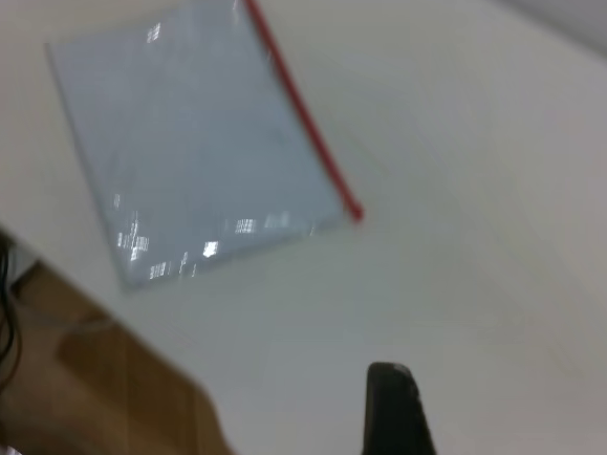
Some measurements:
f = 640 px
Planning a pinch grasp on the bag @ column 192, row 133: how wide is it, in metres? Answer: Around 0.235 m
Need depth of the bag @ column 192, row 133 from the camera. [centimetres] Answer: Around 65.8 cm
